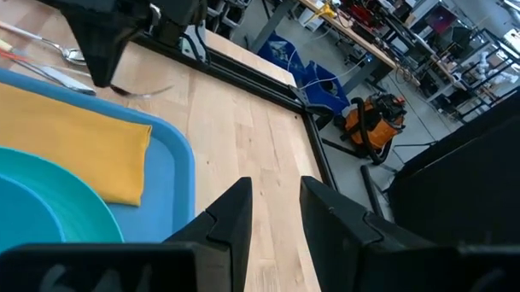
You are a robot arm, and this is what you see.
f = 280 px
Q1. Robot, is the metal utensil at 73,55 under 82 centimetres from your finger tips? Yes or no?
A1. yes

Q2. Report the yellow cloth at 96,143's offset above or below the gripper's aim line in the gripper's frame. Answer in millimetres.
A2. 66 millimetres down

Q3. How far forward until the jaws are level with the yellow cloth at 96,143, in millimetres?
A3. around 214 millimetres

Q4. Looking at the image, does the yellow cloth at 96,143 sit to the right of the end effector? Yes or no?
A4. no

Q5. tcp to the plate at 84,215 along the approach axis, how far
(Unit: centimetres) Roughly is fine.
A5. around 13 centimetres

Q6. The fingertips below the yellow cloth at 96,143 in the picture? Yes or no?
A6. yes

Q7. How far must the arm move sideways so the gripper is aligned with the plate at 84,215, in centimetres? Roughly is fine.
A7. 17 centimetres to the left

